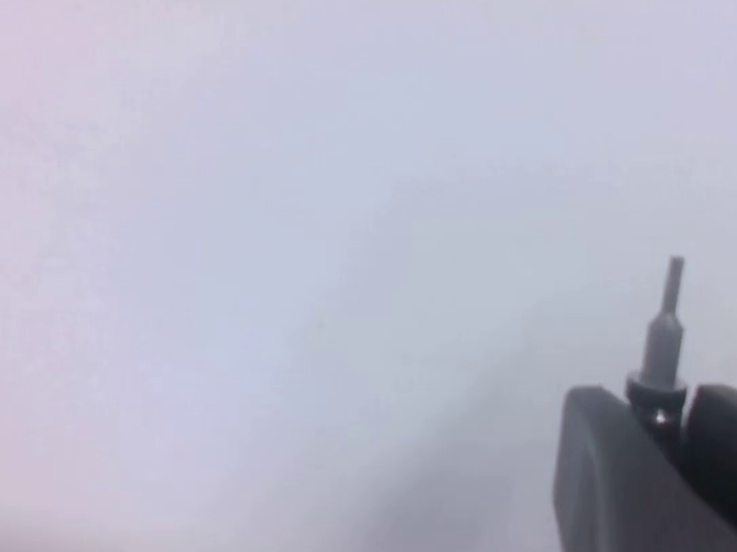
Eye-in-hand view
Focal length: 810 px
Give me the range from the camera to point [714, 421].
11.2 cm
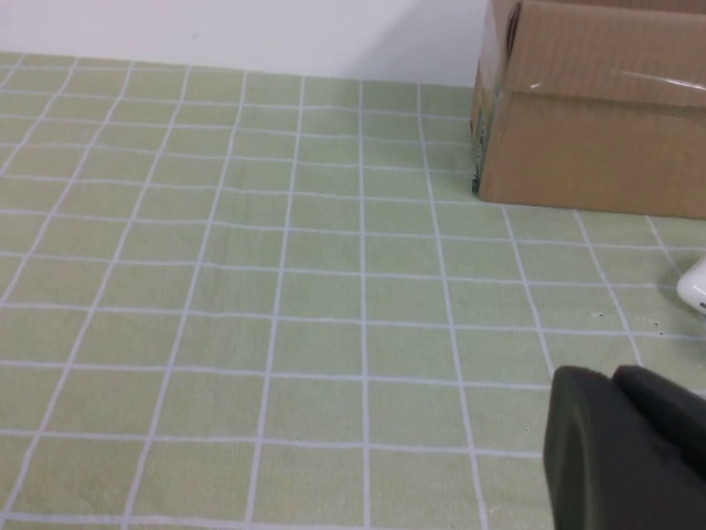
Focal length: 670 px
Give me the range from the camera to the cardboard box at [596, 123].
41.7 cm
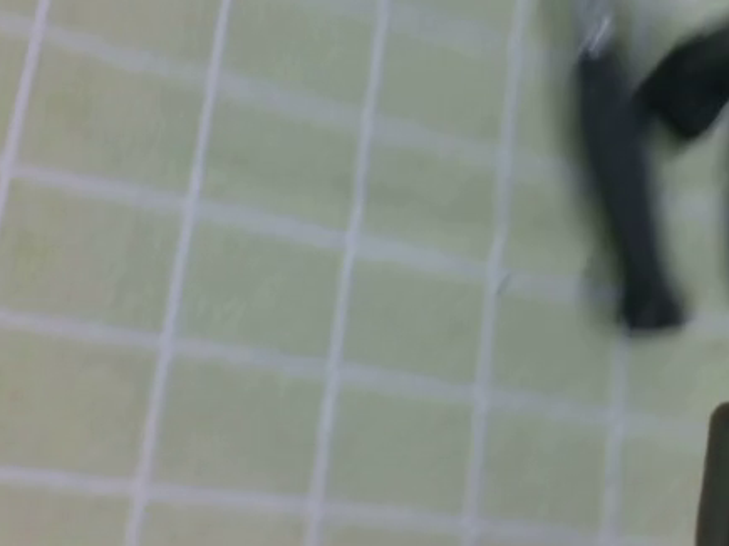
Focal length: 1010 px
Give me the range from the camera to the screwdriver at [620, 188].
33.6 cm
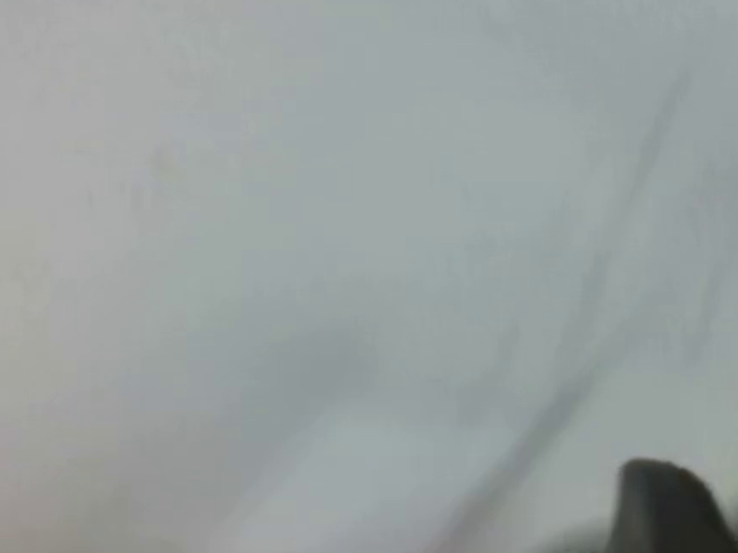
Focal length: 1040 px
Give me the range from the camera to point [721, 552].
8.6 cm
